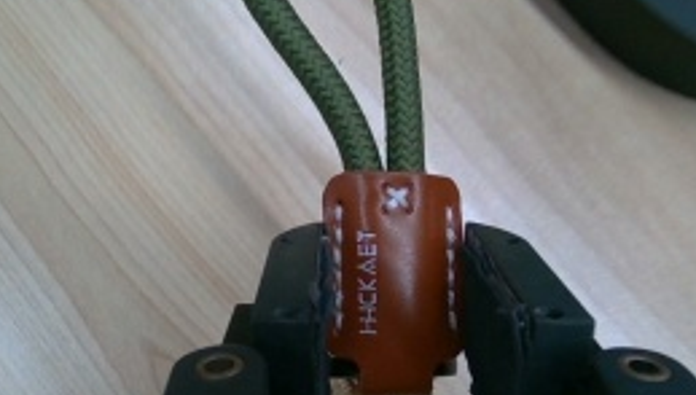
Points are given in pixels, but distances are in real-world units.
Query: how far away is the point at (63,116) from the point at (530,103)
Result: About 6 in apart.
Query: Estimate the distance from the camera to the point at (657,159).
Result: That's 8 in.
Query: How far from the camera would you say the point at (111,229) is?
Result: The camera is 8 in from the point at (111,229).
